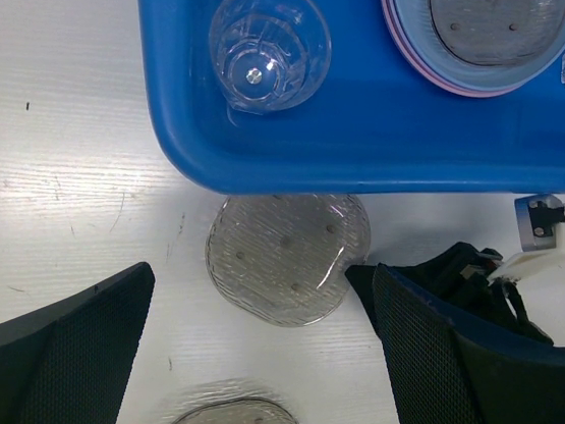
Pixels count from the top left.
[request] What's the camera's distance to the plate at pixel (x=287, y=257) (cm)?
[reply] I'd estimate 37.9 cm.
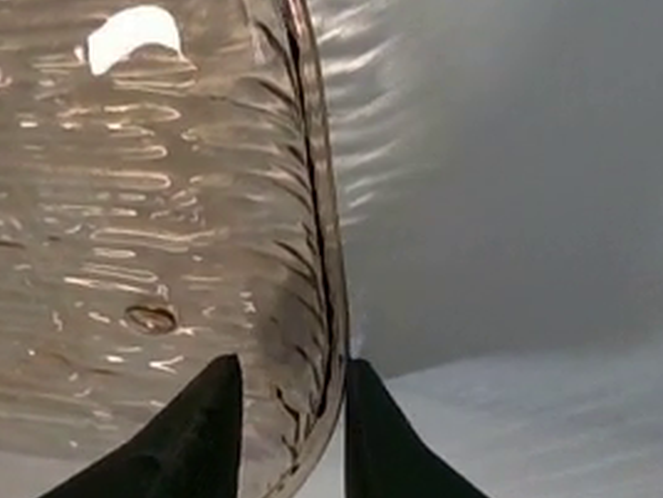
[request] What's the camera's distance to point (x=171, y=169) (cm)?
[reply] I'd estimate 14.1 cm.
